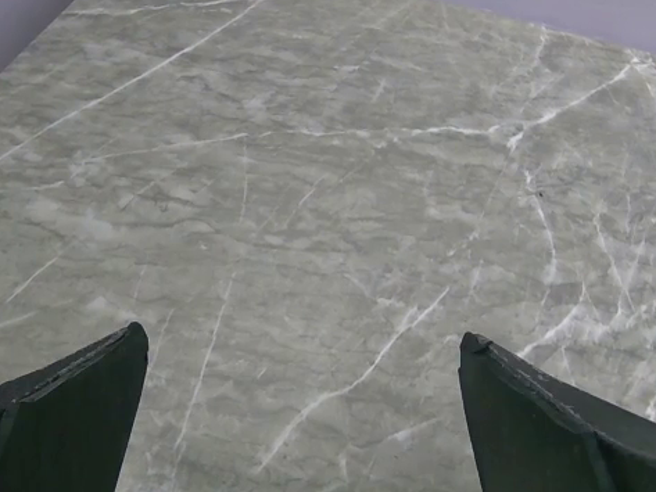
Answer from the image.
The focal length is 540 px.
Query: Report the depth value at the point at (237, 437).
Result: ~21.9 centimeters
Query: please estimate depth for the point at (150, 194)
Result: ~29.2 centimeters
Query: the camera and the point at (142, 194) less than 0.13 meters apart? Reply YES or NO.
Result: NO
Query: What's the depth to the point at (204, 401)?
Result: ~22.6 centimeters
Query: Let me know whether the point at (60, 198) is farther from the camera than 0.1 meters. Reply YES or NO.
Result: YES
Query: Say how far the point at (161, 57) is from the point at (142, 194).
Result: ~12.3 centimeters
